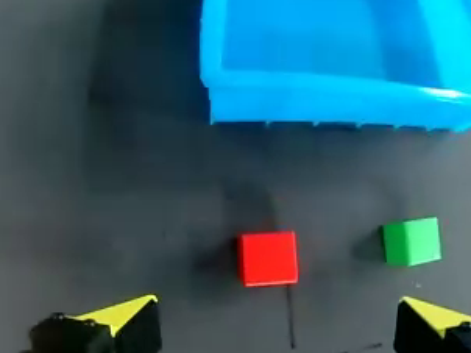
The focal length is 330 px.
open gripper how much for the small red cube near <267, 253>? Answer in a sentence.

The span of the small red cube near <267, 253> from edge to edge is 3.2 cm.

Along the viewing direction, how far away is the small red cube near <267, 253>? Answer in a sentence.

The small red cube near <267, 253> has a depth from the camera of 18.1 cm.

Say which is nearer to the lens: the green cube near <412, 241> or the blue plastic box. Answer in a sentence.

Looking at the green cube near <412, 241> and the blue plastic box, the camera sits closer to the green cube.

